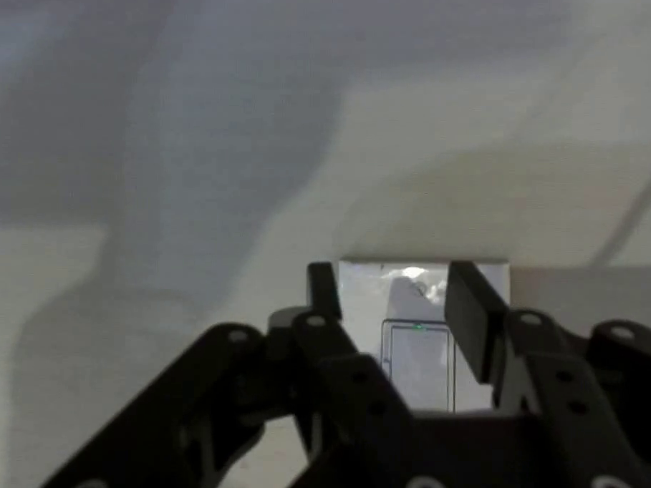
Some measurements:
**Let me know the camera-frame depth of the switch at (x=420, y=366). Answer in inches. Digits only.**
9.6

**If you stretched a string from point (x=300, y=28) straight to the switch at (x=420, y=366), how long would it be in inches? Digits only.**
7.1

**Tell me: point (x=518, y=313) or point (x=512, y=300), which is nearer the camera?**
point (x=518, y=313)

